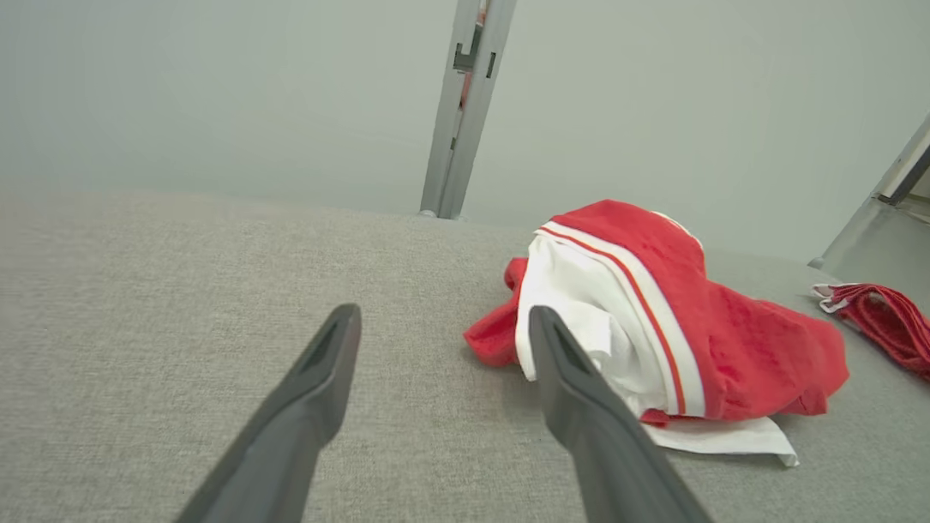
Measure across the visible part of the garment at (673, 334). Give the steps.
True span ≈ 20.7 cm
Opposite edges: (512, 261), (827, 405)
Apparent span = √((827 - 512)² + (405 - 261)²) = 346 px
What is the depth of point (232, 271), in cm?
28.1
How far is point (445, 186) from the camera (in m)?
0.72
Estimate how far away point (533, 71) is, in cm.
62.5
